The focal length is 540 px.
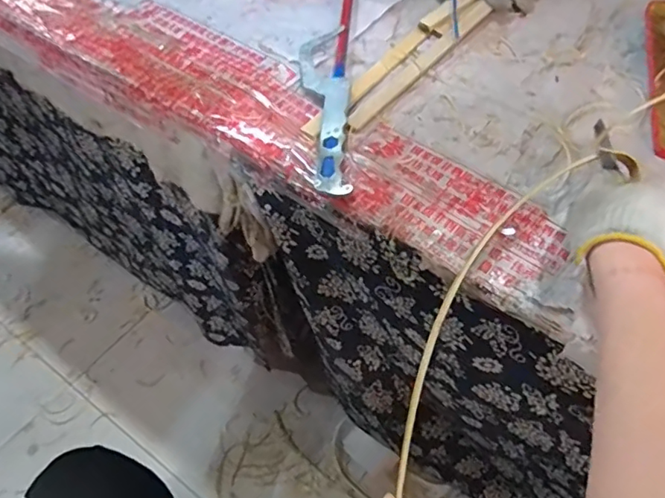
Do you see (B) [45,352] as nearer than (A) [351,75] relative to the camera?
No

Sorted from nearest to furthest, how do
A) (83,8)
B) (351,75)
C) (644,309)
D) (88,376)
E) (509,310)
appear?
1. (644,309)
2. (509,310)
3. (351,75)
4. (83,8)
5. (88,376)

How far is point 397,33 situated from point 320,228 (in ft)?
0.875

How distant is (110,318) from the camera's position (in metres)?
1.248

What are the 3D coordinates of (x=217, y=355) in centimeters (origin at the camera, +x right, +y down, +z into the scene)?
(-23.9, 22.4, 117.1)

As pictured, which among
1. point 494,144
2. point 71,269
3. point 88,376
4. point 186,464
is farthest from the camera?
point 71,269

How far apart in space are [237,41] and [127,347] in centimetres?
81.2

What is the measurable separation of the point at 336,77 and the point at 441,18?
0.528 feet

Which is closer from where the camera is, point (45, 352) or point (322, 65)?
point (322, 65)

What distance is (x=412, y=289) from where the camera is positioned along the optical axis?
0.492m

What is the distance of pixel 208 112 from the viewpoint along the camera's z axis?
0.535 metres

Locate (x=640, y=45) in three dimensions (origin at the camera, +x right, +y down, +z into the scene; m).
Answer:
(0.351, -0.232, 0.595)

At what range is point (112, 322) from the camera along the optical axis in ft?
4.074

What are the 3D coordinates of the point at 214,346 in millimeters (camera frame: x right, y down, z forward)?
(-246, 206, 1175)

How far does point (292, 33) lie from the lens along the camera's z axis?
0.609 metres

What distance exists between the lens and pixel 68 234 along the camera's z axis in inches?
53.81

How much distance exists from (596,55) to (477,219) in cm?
28.8

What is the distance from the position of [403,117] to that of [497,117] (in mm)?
93

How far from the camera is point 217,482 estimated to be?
1026 mm

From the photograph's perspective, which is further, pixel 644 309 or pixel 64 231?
pixel 64 231

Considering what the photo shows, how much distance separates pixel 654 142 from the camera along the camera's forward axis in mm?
499

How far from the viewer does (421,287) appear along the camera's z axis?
485 mm

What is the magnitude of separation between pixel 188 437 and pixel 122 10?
772mm
